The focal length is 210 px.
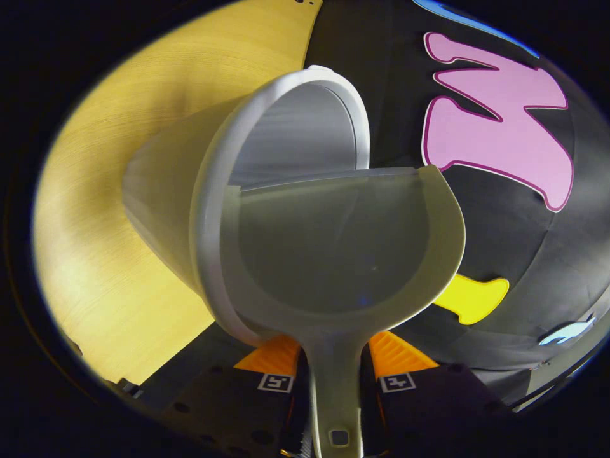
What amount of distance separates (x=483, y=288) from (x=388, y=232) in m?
0.275

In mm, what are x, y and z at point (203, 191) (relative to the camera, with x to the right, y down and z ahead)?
(-38, -16, 68)

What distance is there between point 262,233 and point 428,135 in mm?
273

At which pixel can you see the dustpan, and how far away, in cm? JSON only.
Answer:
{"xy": [334, 245], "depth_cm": 15.5}

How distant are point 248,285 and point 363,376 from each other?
0.358 ft

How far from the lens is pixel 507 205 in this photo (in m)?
0.181

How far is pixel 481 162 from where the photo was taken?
19.1 centimetres

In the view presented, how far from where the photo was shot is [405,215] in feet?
0.487

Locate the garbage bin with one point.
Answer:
[225, 173]

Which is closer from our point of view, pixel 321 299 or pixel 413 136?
pixel 321 299

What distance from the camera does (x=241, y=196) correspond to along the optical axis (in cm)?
18.7

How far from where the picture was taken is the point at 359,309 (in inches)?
5.17

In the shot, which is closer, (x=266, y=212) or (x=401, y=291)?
(x=401, y=291)

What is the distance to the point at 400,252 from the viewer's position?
0.461 feet

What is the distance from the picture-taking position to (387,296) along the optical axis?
13.1 centimetres

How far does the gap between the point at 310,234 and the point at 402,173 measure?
10.4cm

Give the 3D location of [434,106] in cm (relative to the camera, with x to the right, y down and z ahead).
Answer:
(18.0, -21.0, 20.1)

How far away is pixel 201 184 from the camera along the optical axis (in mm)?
68
